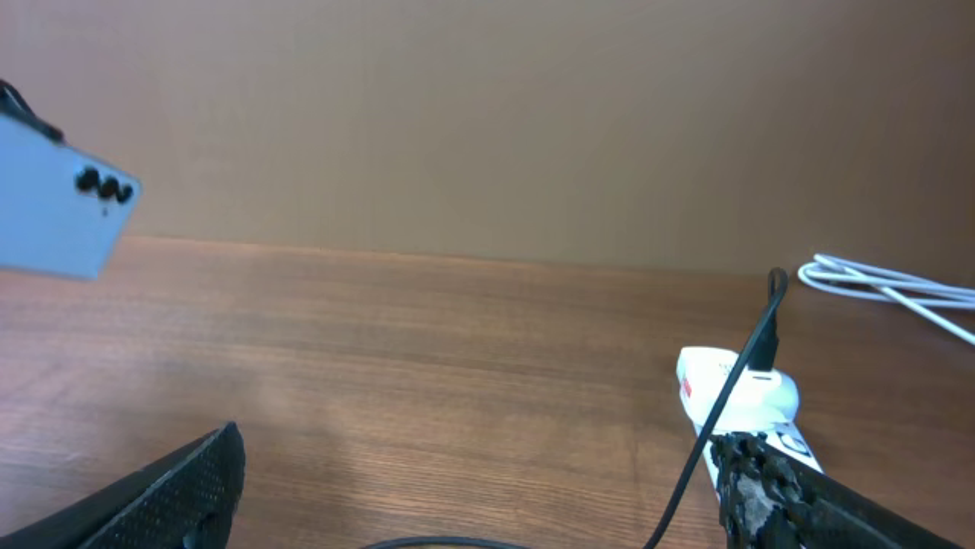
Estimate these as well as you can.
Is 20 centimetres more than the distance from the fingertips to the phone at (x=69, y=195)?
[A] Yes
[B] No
B
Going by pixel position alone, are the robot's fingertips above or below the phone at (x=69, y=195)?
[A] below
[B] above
A
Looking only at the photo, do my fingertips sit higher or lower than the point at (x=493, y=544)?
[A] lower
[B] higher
B
